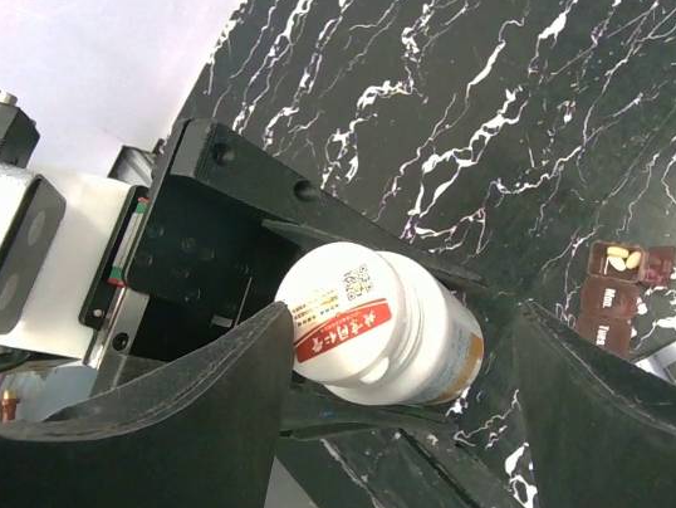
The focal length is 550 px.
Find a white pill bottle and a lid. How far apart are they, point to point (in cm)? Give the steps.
White pill bottle: at (387, 335), depth ≈ 14.4 cm
Lid: at (339, 293), depth ≈ 15.0 cm
Offset in the image plane ≈ 1.7 cm
Depth offset = 15.0 - 14.4 = 0.6 cm
Distance = √(offset in the image plane² + depth offset²) = √(1.7² + 0.6²) = 1.8 cm
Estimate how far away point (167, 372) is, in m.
0.093
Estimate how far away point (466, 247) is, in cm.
49.4
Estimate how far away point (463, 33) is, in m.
0.520
